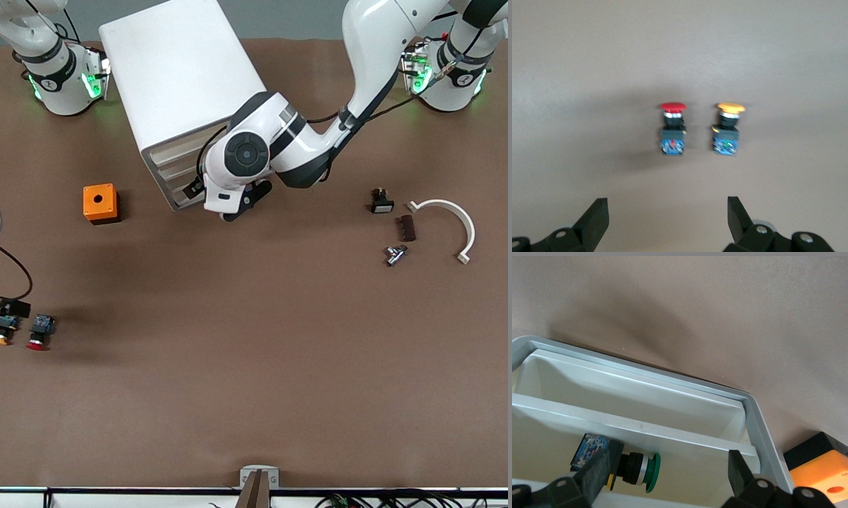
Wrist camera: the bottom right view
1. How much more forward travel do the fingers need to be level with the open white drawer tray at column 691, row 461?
0.048 m
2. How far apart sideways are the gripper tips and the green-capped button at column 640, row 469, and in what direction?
0.029 m left
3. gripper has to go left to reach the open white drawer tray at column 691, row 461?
No
